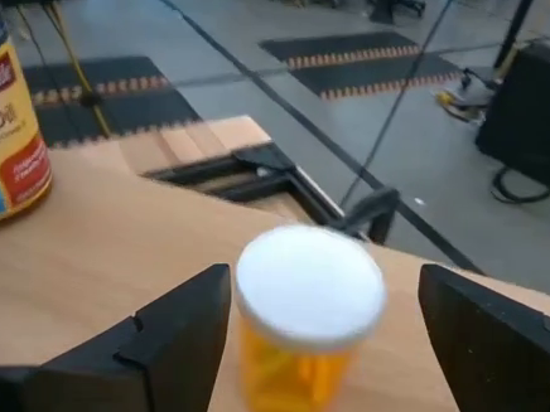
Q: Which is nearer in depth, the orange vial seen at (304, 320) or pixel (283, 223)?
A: orange vial seen at (304, 320)
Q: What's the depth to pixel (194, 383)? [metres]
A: 0.079
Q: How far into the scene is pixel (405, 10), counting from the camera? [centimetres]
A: 418.6
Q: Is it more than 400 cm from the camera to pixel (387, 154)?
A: No.
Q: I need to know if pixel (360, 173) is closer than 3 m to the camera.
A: Yes.
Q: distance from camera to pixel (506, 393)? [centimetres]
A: 6.9
